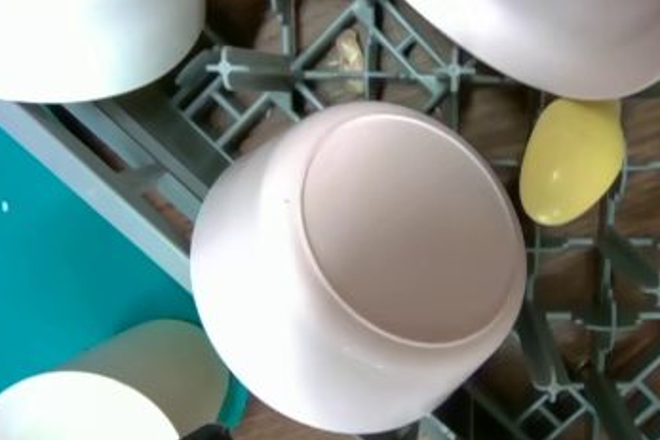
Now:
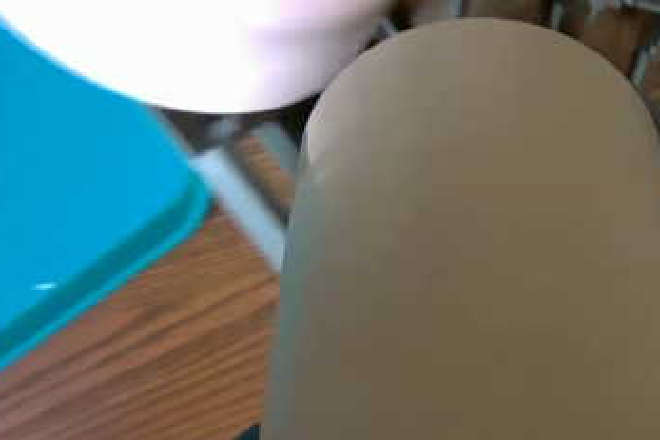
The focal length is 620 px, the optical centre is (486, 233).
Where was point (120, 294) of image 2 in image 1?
out of view
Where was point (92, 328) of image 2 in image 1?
out of view
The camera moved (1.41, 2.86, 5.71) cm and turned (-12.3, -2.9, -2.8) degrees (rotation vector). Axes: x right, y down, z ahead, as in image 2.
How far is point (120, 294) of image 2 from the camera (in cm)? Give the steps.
Same point in image 1: out of view, so can't triangulate
Depth by eye: about 30.4 cm
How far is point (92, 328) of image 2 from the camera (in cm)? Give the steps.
Same point in image 1: out of view, so can't triangulate
Depth by eye: about 31.3 cm
